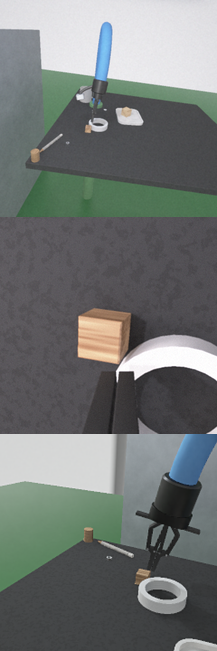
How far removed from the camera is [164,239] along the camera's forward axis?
13.9 centimetres

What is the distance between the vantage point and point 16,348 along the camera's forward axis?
197mm

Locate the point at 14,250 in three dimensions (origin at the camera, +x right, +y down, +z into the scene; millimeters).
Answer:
(-69, -55, 173)

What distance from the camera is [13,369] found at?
0.671ft

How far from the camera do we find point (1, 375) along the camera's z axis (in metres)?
0.21

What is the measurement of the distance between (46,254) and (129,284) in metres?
0.07

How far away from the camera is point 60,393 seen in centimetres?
19.6

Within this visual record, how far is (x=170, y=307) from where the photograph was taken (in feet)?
0.49

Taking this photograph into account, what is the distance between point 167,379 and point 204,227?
0.11 m

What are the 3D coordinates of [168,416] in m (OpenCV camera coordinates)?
(0.048, 0.072, 0.171)

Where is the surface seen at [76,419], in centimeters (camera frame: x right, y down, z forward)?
(-2.7, 8.2, 19.9)

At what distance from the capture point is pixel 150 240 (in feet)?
0.46

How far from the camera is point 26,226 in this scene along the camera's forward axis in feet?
0.54

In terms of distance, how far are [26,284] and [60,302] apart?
30 mm

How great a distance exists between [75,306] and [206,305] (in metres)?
0.10

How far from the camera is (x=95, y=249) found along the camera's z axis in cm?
15.4

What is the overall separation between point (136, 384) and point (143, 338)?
3.9cm
